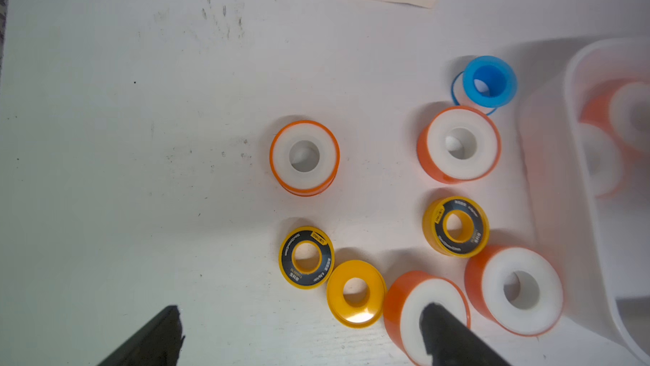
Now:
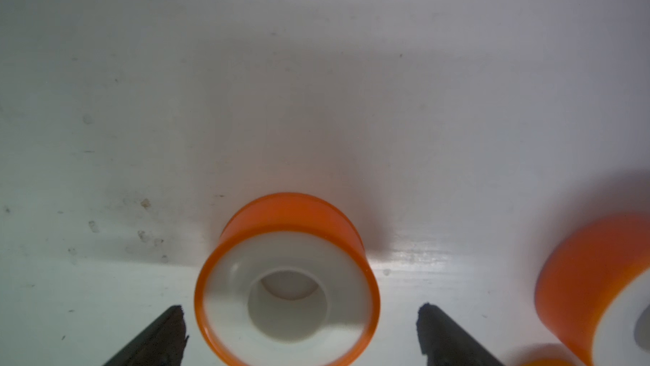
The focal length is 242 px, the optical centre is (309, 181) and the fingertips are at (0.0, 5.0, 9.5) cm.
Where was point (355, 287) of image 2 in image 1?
[330, 144]
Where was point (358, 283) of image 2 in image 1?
[330, 141]
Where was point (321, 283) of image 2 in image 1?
[317, 145]
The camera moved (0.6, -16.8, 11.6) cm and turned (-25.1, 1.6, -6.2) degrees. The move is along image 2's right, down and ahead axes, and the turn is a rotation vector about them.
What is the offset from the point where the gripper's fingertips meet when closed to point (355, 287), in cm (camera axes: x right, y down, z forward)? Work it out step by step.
Same point in image 1: (330, 144)
Lens distortion: small
With the camera's turn undone = (330, 144) rotated by (25.1, -1.6, 6.2) degrees = (337, 22)
Parallax in y = 22 - 287 = -265 px
Pixels from centre = 22 - 181 = -159 px
Depth = (focal length * move down - pixels from centre * move ahead) / parallax = (242 * (-16.8) - (-159) * 11.6) / (-265) = (-4065.6 - (-1844.4)) / (-265) = -2221.2 / (-265) = 8.4 cm
Right of the camera ≈ 1.6 cm
Down from the camera ≈ 3.5 cm
From the fingertips = (right, down, depth) - fingertips = (1.6, 3.5, 8.4) - (0.0, 5.0, 9.5) = (1.6, -1.5, -1.1) cm
Between the fingers? no
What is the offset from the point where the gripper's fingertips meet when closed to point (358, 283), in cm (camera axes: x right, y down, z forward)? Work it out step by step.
Same point in image 1: (330, 141)
Lens distortion: small
With the camera's turn undone = (330, 141) rotated by (25.1, -1.6, 6.2) degrees = (338, 18)
Parallax in y = 18 - 283 = -265 px
Pixels from centre = 18 - 181 = -163 px
Depth = (focal length * move down - pixels from centre * move ahead) / parallax = (242 * (-16.8) - (-163) * 11.6) / (-265) = (-4065.6 - (-1890.8)) / (-265) = -2174.8 / (-265) = 8.2 cm
Right of the camera ≈ 1.7 cm
Down from the camera ≈ 3.2 cm
From the fingertips = (right, down, depth) - fingertips = (1.7, 3.2, 8.2) - (0.0, 5.0, 9.5) = (1.7, -1.8, -1.3) cm
Between the fingers? no
